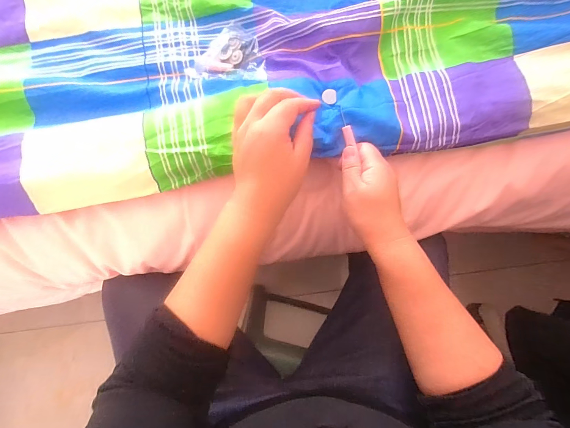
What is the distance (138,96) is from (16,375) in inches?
46.33

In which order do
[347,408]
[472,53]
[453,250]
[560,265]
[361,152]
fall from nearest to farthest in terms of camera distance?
[347,408] < [361,152] < [472,53] < [560,265] < [453,250]

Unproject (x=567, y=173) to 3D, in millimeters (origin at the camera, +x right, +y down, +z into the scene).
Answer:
(386, -56, 422)

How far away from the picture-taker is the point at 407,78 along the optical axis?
386 millimetres

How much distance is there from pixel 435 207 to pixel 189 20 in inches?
16.63

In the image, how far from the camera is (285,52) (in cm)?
39.9

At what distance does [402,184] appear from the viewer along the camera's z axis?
16.42 inches

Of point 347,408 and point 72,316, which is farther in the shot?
point 72,316

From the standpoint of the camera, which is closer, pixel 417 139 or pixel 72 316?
pixel 417 139

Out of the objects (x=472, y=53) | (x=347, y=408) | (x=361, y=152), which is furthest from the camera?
(x=472, y=53)

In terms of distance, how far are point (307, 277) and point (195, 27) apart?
717 mm

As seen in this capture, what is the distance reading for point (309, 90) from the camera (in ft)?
1.220

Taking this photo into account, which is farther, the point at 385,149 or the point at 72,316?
the point at 72,316

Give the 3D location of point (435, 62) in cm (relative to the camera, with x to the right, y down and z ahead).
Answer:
(19.1, -19.1, 39.0)

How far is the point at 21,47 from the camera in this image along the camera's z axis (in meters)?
0.405

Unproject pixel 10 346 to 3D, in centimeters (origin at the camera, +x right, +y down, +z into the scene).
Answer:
(-91.4, 44.0, 98.7)

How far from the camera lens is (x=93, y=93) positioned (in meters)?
0.392

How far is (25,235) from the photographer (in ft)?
1.333

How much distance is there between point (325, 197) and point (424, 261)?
0.155 metres

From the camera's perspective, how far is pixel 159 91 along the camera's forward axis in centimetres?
39.4

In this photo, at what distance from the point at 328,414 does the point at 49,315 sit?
1.139 m

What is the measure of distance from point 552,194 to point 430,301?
1.011ft

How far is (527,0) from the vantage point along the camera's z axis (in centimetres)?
40.3
